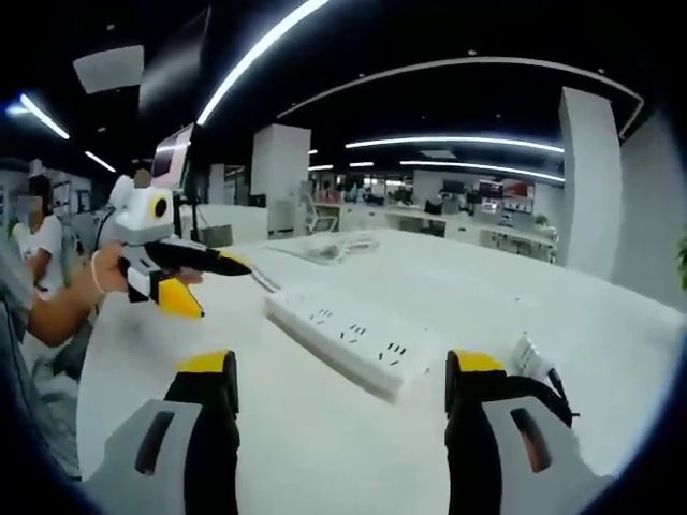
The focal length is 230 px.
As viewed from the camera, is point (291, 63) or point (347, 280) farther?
point (291, 63)

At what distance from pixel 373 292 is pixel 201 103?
449.4 centimetres

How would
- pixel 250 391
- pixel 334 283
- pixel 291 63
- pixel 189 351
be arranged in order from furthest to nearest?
1. pixel 291 63
2. pixel 334 283
3. pixel 189 351
4. pixel 250 391

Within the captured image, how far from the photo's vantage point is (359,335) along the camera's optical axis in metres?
0.211

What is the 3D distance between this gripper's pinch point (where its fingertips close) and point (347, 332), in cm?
9.3

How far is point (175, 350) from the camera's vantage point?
0.602 feet

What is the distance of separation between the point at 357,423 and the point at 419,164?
5.138 metres

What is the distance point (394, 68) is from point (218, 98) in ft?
9.124

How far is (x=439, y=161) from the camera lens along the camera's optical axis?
14.001ft

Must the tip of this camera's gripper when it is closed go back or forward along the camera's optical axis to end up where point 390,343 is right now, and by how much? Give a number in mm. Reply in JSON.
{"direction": "forward", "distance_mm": 64}

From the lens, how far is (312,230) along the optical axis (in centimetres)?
336.1

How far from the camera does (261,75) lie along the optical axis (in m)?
2.511

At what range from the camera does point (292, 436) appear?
0.399 ft

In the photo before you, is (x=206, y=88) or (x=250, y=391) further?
(x=206, y=88)

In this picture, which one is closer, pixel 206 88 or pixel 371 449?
pixel 371 449

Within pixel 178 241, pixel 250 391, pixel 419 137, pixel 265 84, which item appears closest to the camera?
pixel 250 391

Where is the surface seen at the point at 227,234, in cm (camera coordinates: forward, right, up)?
(189.0, -105.1, 20.2)

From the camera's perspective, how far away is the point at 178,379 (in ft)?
0.217

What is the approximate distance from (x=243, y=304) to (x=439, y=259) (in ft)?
1.790

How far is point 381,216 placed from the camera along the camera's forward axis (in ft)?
9.454

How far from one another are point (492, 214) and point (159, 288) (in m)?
4.468

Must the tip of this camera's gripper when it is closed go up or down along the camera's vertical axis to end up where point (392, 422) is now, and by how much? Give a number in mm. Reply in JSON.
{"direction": "down", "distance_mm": 72}

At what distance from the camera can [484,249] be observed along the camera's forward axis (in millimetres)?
841

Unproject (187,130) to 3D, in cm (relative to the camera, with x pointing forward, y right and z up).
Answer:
(59.5, -56.8, 46.4)

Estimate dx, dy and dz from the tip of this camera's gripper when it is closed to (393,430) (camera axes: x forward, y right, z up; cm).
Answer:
(0.2, 2.7, -7.4)

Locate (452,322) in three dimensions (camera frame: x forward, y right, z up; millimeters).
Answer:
(279, 153, -91)

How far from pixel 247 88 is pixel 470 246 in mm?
4028
